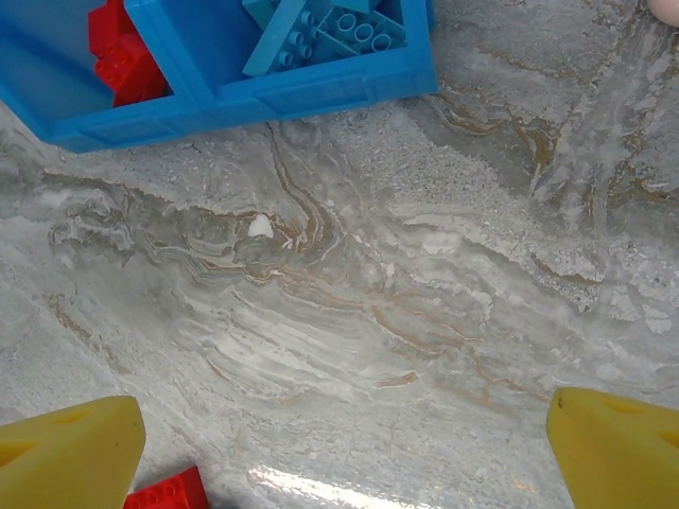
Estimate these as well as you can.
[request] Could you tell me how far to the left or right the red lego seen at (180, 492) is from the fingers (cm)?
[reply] Measured left/right from the fingertips, the red lego seen at (180, 492) sits 11.2 cm left.
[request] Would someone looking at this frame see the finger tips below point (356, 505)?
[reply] No.
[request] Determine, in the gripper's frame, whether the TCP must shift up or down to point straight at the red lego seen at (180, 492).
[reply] For pointing at the red lego seen at (180, 492), the required vertical shift in the end effector's frame is down.
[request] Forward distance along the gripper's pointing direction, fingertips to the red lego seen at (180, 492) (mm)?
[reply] The approach-axis offset between the TCP and the red lego seen at (180, 492) is 119 mm.
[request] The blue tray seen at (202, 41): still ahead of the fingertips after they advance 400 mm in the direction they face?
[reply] No.
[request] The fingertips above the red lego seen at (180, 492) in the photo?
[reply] Yes.
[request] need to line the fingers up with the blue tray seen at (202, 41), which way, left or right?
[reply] To reach the blue tray seen at (202, 41), the hand has to go left.
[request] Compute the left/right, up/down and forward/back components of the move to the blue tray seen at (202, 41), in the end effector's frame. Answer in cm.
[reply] Using the gripper's own axes, the move from the fingertips to the blue tray seen at (202, 41) is 9.0 cm left, 8.3 cm up and 23.1 cm forward.
